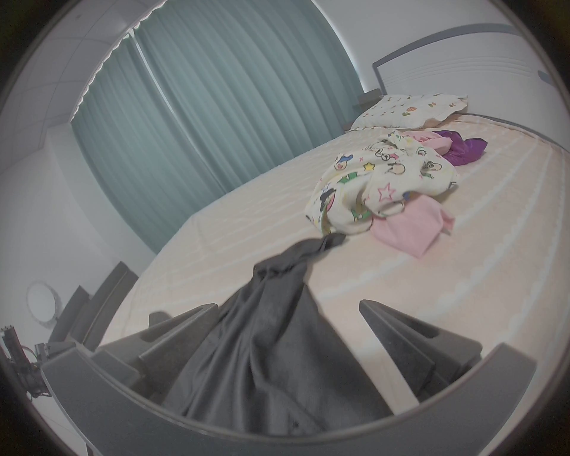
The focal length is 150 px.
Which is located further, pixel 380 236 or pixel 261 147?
pixel 261 147

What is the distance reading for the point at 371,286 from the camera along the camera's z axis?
162mm

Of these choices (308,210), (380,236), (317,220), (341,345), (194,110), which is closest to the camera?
(341,345)

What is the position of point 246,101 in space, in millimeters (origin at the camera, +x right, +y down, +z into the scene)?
(-334, -1117, 1095)

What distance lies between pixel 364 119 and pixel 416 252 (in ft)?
3.410

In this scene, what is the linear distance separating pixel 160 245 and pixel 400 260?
2.633 metres

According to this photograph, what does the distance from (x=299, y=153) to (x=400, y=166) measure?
136.5 cm

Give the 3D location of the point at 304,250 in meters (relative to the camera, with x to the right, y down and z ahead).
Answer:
(0.028, 0.032, 0.219)

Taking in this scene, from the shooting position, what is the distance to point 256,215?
49.5 cm

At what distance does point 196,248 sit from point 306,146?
4.261ft

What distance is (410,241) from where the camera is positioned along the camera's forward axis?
0.525 ft

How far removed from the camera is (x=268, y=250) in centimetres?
31.6

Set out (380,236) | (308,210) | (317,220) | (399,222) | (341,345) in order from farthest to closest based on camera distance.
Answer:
(308,210), (317,220), (380,236), (399,222), (341,345)

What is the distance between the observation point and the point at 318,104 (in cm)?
115.5

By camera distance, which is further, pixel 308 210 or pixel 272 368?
pixel 308 210

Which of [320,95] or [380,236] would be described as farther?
[320,95]

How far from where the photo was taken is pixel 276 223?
0.388 meters

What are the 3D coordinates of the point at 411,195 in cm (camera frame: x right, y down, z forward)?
(17.7, -4.6, 17.3)

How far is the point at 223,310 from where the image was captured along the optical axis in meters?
0.225

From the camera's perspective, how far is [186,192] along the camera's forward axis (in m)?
1.509

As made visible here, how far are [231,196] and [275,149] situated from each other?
2.241ft

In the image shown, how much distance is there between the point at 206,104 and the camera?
1.062 metres

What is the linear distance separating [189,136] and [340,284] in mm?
1709
